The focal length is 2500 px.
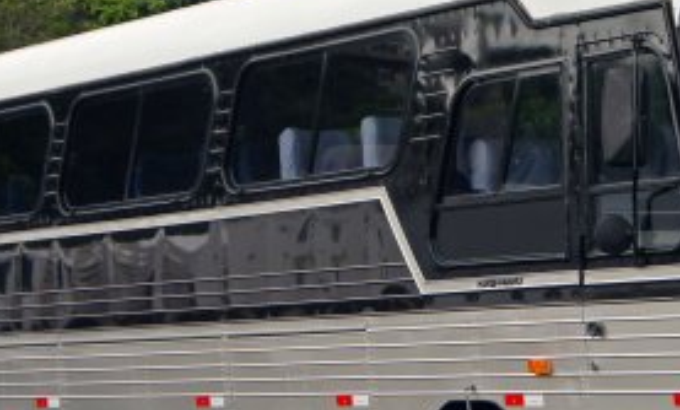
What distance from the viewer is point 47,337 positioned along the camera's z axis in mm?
15378

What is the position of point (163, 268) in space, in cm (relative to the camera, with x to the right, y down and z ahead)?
(-99, 36, 1413)

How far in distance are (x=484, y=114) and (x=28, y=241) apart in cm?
469

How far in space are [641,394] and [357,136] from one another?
8.57 ft

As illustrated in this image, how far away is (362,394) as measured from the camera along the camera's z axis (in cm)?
1247

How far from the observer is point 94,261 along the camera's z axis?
1482 cm

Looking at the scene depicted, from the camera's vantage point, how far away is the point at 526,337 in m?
11.3

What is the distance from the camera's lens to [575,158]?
36.1 ft

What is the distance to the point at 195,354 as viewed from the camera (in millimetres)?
13908

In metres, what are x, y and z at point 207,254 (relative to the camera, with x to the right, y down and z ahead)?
(-0.72, 0.27, 13.72)

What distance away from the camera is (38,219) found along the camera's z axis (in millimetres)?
15455

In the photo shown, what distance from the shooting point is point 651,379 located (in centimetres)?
1046

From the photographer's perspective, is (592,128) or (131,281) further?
(131,281)

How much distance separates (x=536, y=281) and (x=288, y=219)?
2167 millimetres

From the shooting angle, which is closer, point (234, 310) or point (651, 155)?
point (651, 155)

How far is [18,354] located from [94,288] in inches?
45.9

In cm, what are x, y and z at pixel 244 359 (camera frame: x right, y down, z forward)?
(-51, 83, 1346)

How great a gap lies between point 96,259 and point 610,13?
15.9 feet

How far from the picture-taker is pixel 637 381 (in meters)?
10.6

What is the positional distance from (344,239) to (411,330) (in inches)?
27.7

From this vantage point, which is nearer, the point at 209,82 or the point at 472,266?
the point at 472,266
